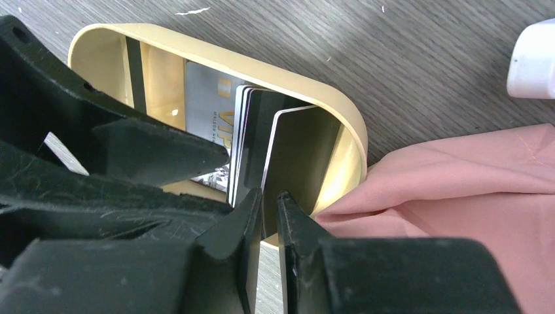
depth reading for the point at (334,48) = 15.8cm
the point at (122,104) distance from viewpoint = 14.4cm
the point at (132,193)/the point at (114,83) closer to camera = The point at (132,193)
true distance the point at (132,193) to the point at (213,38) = 11.5cm
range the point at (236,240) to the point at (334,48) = 12.4cm
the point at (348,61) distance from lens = 15.9cm
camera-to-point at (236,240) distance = 8.1cm
